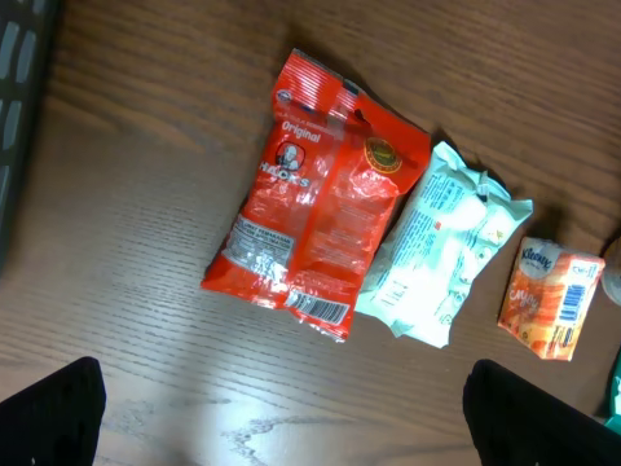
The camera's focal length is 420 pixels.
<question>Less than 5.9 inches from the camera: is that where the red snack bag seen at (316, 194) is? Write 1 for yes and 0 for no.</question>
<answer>0</answer>
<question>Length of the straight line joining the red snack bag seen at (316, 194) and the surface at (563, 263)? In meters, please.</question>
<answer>They're about 0.167 meters apart.</answer>
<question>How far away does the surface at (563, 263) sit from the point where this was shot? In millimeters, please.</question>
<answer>The surface at (563, 263) sits about 283 millimeters away.</answer>
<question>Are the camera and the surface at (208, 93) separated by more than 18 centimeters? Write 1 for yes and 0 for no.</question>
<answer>1</answer>
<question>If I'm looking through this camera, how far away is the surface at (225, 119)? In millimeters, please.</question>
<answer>The surface at (225, 119) sits about 279 millimeters away.</answer>
